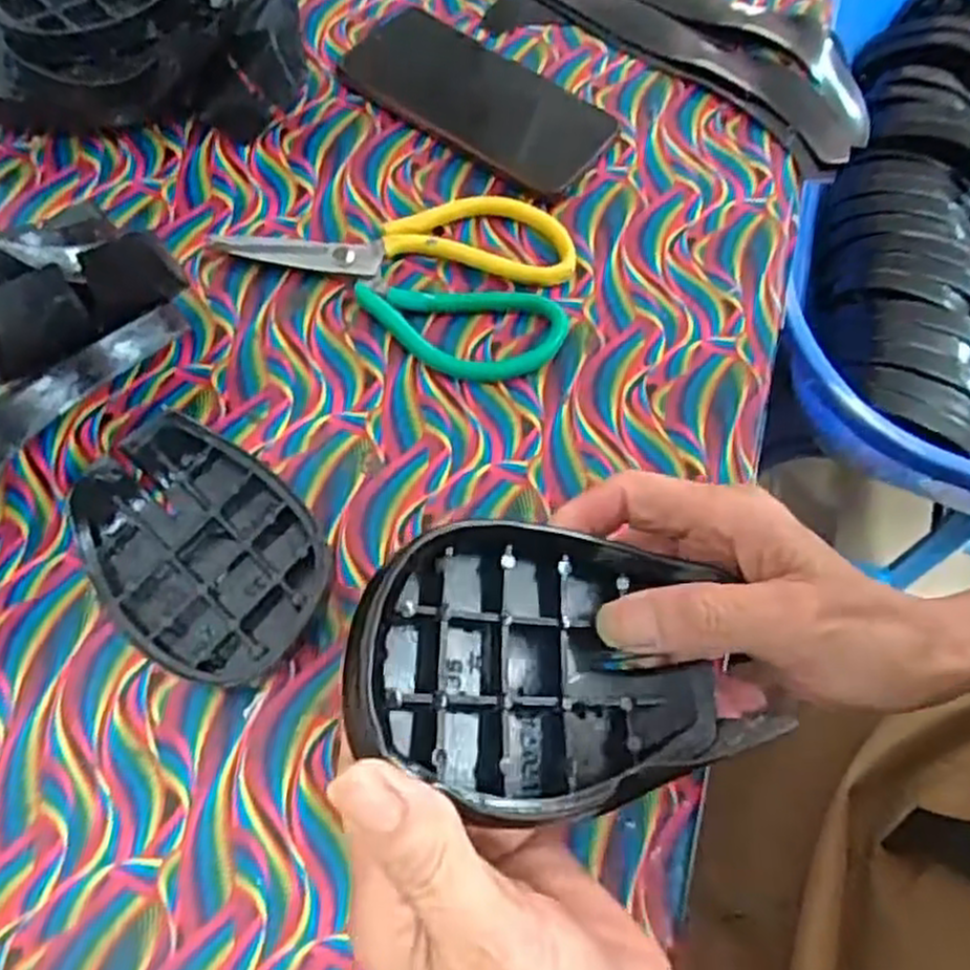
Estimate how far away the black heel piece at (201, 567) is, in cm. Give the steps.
Opposite edges: (94, 465), (288, 659)
Actual size ≈ 11.8 cm
Size in pixels = √((288 - 94)² + (659 - 465)²) = 274 px
Focal length ≈ 810 px
Distance = focal length × actual size / size in pixels = 810 × 11.8 / 274 = 34.9 cm
